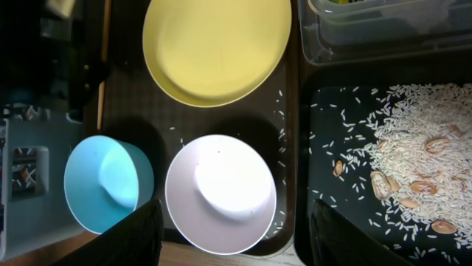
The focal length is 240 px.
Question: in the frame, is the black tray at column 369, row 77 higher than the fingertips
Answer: Yes.

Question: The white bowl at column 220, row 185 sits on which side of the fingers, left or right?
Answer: Left, that's it.

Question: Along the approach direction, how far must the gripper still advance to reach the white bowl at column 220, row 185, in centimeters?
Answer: Approximately 15.9 centimeters.

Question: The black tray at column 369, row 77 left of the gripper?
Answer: No

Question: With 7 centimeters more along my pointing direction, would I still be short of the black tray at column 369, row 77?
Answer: Yes

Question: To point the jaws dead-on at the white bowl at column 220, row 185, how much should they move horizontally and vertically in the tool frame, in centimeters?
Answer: It's 1.7 centimeters to the left and 10.4 centimeters down in the gripper's frame.

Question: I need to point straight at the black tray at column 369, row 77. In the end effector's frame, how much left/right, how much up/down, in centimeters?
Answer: The sideways and vertical offset from the gripper's axis to the black tray at column 369, row 77 is 13.5 centimeters to the right and 2.2 centimeters up.

